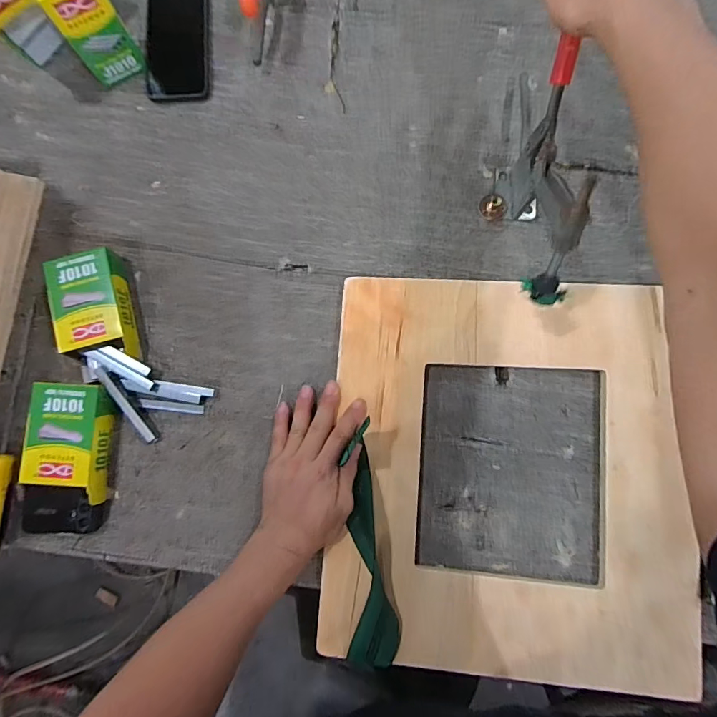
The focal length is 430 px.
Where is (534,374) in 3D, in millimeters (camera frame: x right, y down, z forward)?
(206, 19, 498)

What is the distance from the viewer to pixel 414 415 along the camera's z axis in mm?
482

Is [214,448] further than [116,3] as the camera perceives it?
No

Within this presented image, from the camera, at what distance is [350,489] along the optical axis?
17.67 inches

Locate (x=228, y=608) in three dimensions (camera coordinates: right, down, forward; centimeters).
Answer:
(-11.4, 21.9, 37.3)

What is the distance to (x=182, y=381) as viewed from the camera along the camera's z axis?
50.1 cm

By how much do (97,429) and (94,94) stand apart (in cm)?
42.8

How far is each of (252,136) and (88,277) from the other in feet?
0.86

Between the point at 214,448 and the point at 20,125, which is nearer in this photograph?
the point at 214,448

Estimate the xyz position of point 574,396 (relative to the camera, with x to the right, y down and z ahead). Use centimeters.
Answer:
(25.1, 4.4, 49.3)

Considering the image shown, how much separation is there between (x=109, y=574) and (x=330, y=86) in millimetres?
1077

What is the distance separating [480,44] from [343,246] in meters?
0.32

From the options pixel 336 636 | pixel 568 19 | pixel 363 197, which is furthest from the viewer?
pixel 363 197

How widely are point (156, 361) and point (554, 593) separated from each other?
1.695ft

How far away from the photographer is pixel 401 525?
0.47 meters

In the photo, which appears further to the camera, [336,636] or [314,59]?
[314,59]

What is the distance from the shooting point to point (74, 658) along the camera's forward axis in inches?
37.39

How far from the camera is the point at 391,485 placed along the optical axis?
0.47 metres

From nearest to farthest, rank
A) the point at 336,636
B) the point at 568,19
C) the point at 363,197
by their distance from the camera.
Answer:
the point at 568,19 < the point at 336,636 < the point at 363,197

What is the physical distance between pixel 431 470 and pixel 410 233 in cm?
28.6

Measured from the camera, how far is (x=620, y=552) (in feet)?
1.52

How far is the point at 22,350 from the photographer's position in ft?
1.67

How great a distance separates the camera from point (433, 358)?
48.9 centimetres
